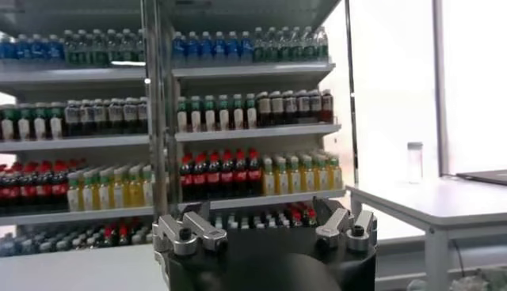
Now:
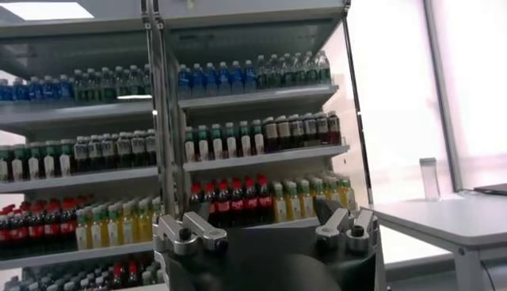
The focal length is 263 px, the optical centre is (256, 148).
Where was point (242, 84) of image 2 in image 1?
[238, 56]
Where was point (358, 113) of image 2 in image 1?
[352, 95]
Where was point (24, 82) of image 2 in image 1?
[12, 40]
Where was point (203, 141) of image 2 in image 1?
[195, 112]
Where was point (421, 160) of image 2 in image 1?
[409, 144]
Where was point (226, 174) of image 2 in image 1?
[218, 146]
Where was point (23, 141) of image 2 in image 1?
[12, 102]
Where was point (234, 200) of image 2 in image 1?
[224, 172]
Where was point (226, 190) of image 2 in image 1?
[216, 162]
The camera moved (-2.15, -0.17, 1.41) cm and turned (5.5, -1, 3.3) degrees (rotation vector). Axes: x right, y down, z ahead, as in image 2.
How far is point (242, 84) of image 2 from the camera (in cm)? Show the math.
Match in image 1: (238, 56)
Lens distortion: small
Without the rotation = (238, 56) rotated by (-5.5, 1, -3.3) degrees = (239, 85)
Disparity in x = 239 - 242 = -3 px, too small to triangulate
Estimated depth ~ 145.8 cm
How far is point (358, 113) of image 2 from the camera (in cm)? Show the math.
Match in image 1: (352, 95)
Lens distortion: small
Without the rotation = (352, 95) rotated by (-5.5, 1, -3.3) degrees = (353, 115)
Disparity in x = 353 - 358 = -5 px, too small to triangulate
Estimated depth ~ 130.6 cm
